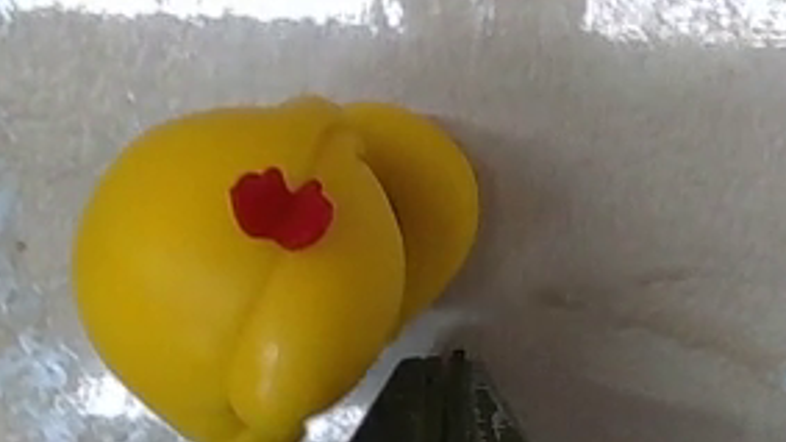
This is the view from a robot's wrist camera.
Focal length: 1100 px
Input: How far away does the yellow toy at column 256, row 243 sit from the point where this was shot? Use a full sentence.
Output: The yellow toy at column 256, row 243 sits 101 mm from the camera.
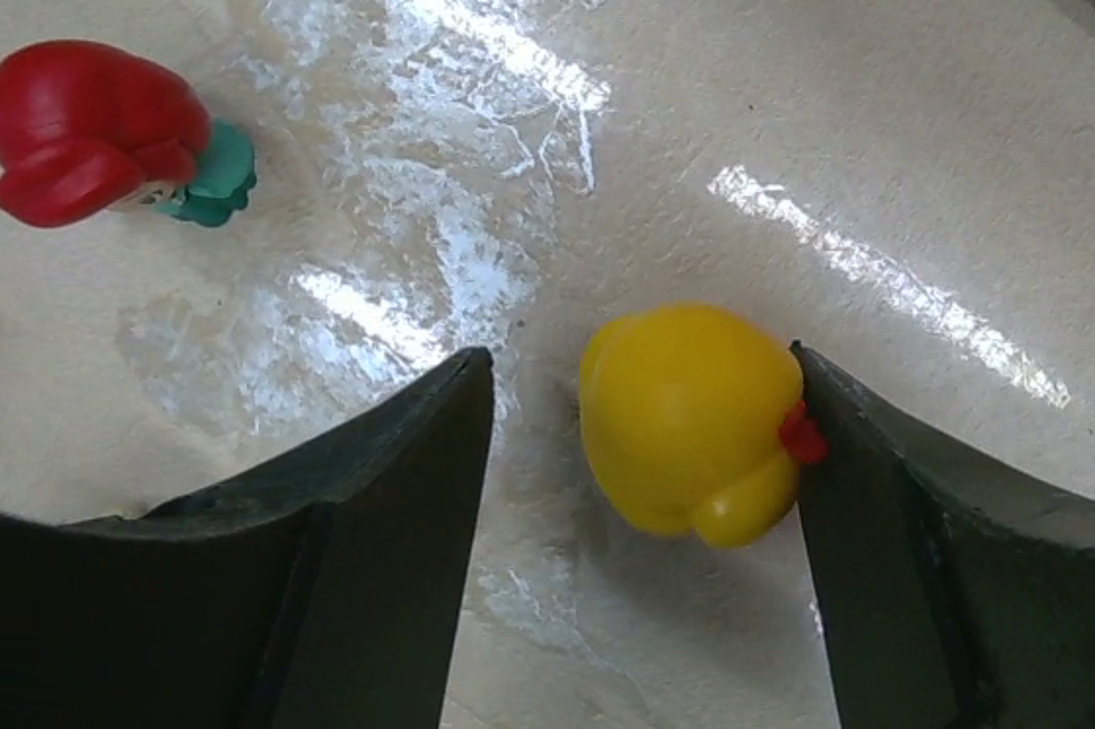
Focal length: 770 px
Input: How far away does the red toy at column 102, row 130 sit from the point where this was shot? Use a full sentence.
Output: The red toy at column 102, row 130 sits 134 mm from the camera.
